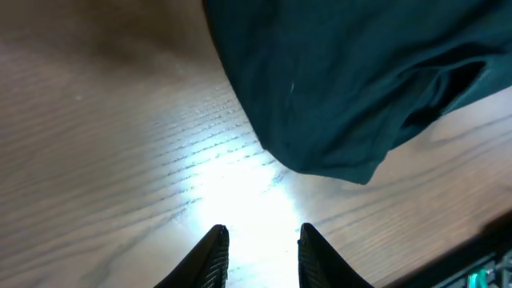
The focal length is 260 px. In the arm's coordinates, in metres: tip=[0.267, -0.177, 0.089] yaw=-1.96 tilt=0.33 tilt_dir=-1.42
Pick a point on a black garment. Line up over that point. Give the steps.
Black garment: at (350, 69)
Going straight down, the gripper lands at: (217, 153)
Gap right in the image: about 0.099 m
Gap up in the image: about 0.060 m
Image right, in the arm's axes = (cos(yaw), sin(yaw)) = (cos(-1.96), sin(-1.96)) = (-0.379, -0.925)
Image up, in the arm's axes = (-sin(yaw), cos(yaw)) = (0.925, -0.379)
Move = gap right * image right + gap up * image up = 0.099 * (-0.379, -0.925) + 0.060 * (0.925, -0.379) = (0.018, -0.114) m
Goal = tip + move = (0.267, -0.177) + (0.018, -0.114) = (0.285, -0.291) m
Distance to move = sqrt(0.018^2 + (-0.114)^2) = 0.115 m
Lined up to begin with (within 0.02 m)? 0.115 >= 0.02, so no
